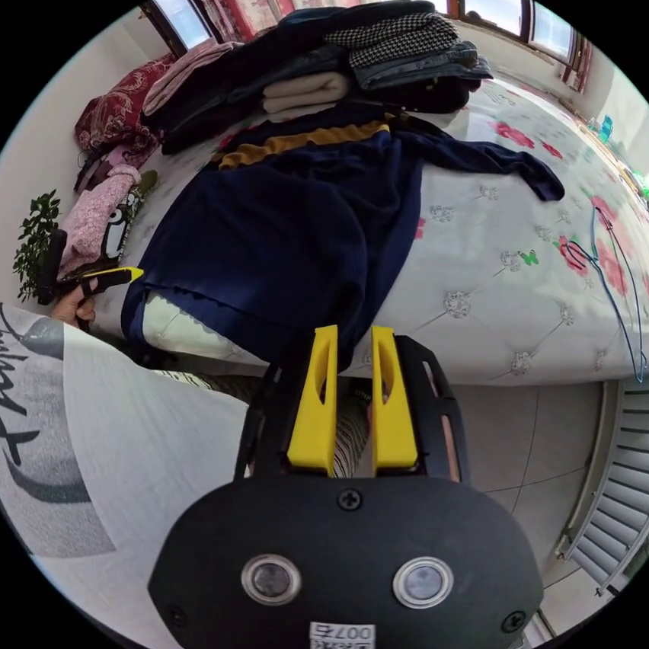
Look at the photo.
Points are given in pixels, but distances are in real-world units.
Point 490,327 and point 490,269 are eight centimetres apart.
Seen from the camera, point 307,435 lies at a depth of six centimetres.
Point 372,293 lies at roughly twenty-three centimetres from the camera.
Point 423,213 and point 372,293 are fifteen centimetres apart.
